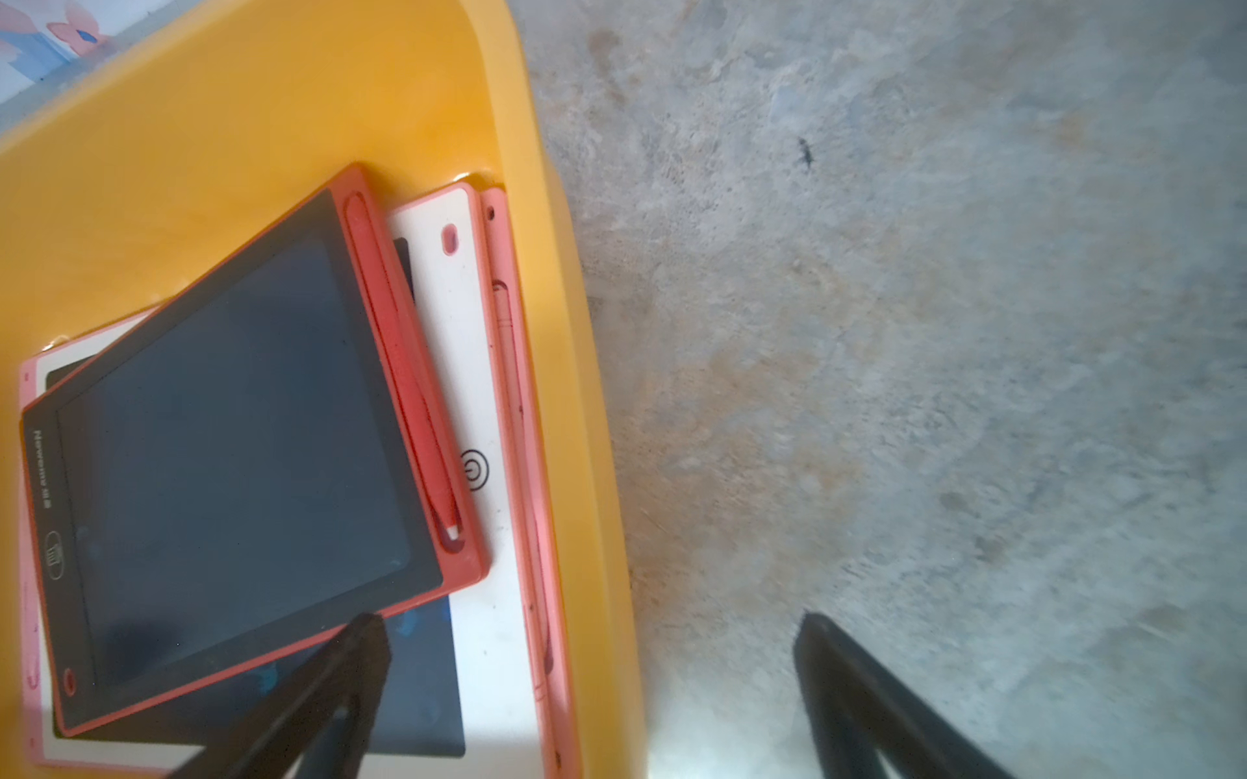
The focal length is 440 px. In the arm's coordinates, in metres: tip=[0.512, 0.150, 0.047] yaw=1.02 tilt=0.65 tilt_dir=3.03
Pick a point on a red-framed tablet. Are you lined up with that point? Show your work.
Red-framed tablet: pixel (249, 491)
Spot straight below the gripper: (642, 587)
Error right in the image: about -0.138 m
Error up in the image: about 0.023 m
Image right, in the arm's axes = (cos(yaw), sin(yaw)) = (cos(1.02), sin(1.02)) = (0.523, 0.852)
Image up, in the arm's axes = (-sin(yaw), cos(yaw)) = (-0.852, 0.523)
Move = error right * image right + error up * image up = -0.138 * (0.523, 0.852) + 0.023 * (-0.852, 0.523) = (-0.092, -0.106) m
Goal = tip + move = (0.512, 0.150) + (-0.092, -0.106) = (0.420, 0.044) m
Distance to move = sqrt((-0.092)^2 + (-0.106)^2) = 0.140 m
Lined up (within 0.02 m)? 0.140 >= 0.02, so no
